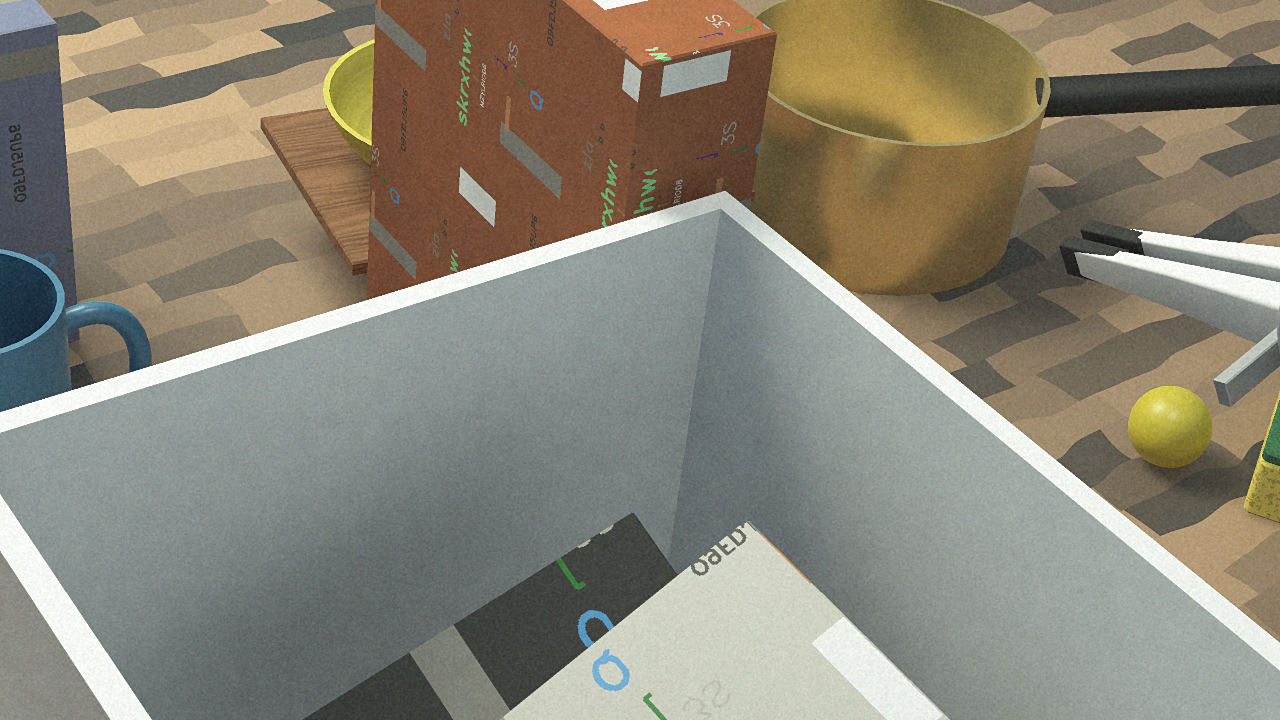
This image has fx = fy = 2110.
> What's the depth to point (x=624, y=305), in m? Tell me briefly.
That's 0.766 m.
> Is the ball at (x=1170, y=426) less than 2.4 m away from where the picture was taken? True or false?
true
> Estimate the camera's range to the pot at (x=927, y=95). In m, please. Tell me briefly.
Roughly 1.226 m from the viewpoint.
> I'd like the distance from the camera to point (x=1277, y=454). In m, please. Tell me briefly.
Depth: 0.985 m.
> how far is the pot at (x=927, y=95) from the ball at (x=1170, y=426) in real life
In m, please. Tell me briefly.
About 0.301 m apart.
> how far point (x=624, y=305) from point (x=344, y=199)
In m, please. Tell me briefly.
Roughly 0.307 m.
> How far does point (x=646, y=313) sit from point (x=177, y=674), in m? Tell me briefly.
I'd say 0.211 m.
